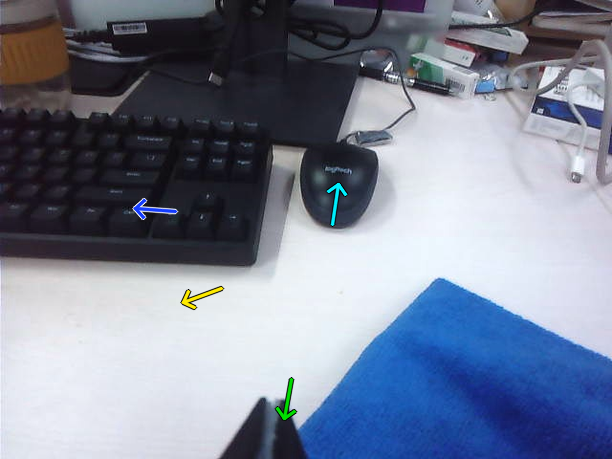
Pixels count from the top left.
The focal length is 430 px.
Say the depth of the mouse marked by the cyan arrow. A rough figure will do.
The mouse marked by the cyan arrow sits about 32 centimeters away.
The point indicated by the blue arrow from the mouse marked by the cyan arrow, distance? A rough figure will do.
Estimated: 14 centimeters.
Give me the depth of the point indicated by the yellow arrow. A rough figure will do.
Depth: 26 centimeters.
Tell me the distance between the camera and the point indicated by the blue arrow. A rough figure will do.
It's roughly 28 centimeters from the lens.
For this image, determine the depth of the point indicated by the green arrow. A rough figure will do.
9 centimeters or so.
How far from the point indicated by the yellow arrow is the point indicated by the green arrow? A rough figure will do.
It comes to 19 centimeters.
